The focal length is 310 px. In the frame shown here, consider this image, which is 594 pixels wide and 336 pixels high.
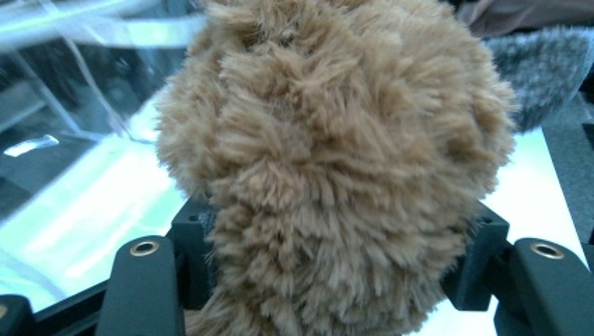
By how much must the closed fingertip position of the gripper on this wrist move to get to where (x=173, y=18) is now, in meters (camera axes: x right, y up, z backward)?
(-0.135, 0.159, -0.192)

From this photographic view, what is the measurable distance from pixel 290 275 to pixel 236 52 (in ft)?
0.192

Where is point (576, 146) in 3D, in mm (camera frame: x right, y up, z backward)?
(1059, 83, -1144)

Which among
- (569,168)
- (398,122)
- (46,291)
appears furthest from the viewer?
(569,168)

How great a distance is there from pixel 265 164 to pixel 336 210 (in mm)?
20

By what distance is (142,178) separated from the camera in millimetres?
372

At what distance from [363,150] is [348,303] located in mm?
36

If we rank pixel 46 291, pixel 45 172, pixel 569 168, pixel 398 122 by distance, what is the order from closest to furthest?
1. pixel 398 122
2. pixel 46 291
3. pixel 45 172
4. pixel 569 168

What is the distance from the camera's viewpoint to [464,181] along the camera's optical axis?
0.242ft

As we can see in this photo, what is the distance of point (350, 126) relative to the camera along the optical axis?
0.069m

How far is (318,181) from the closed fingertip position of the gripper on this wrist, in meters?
0.043

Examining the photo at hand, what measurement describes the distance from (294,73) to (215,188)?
34mm

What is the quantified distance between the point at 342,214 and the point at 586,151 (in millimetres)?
1489

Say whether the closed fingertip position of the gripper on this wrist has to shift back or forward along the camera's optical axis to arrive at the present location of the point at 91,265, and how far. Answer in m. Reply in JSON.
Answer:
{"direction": "forward", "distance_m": 0.176}

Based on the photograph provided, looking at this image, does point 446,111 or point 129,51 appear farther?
point 129,51

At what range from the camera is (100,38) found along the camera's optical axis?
30.8 cm

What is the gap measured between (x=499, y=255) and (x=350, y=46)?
2.49 inches

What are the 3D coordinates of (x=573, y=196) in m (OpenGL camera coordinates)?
(0.915, -0.094, -0.999)

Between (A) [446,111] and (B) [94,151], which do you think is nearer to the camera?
(A) [446,111]

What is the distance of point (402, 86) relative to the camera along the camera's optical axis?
0.070 metres

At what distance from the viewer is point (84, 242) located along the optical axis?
311 mm

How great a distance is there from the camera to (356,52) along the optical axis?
2.83 inches

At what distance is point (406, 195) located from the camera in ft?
0.233

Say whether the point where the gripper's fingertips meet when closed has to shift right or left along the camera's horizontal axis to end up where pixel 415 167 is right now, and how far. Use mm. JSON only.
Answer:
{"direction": "right", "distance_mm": 18}

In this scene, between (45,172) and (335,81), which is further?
(45,172)

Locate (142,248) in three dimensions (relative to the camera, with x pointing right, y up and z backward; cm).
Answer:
(-3.7, -1.9, -7.1)

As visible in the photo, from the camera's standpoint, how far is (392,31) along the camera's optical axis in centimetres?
7.3
